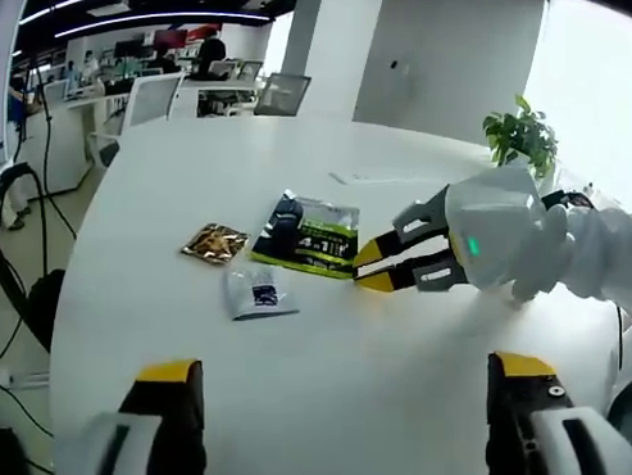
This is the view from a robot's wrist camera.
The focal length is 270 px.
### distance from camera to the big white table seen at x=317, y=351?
about 20.3 centimeters

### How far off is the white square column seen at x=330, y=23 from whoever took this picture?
about 209.9 centimeters

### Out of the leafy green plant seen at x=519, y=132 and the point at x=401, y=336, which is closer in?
the point at x=401, y=336

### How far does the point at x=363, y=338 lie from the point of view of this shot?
about 21.8 centimeters

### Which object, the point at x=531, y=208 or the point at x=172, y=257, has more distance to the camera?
the point at x=172, y=257

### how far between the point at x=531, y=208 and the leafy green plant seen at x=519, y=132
about 103.4 centimeters

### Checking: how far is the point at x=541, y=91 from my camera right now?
about 157.2 centimeters

